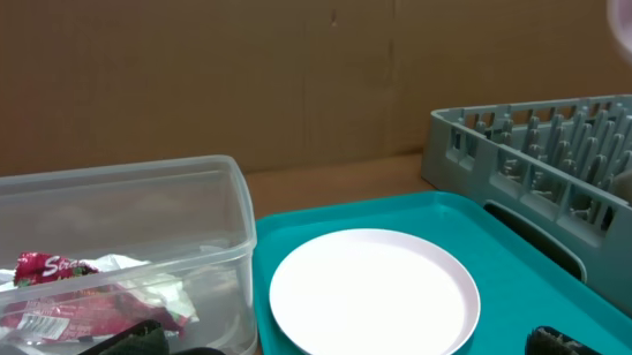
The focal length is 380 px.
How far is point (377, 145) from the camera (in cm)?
66.5
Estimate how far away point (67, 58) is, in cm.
46.1
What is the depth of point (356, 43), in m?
0.571
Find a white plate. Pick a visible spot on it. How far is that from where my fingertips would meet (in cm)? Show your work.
Where the fingertips would meet: at (344, 341), depth ≈ 9.5 cm
White plate: at (376, 299), depth ≈ 35.2 cm
Ahead = object depth − fingertip depth = 35.2 − 9.5 = 25.7 cm
Right of the fingertips ≈ 2.8 cm
Down from the fingertips ≈ 5.1 cm
Distance = √(ahead² + right² + down²) = √(25.7² + 2.8² + 5.1²) = 26.4 cm
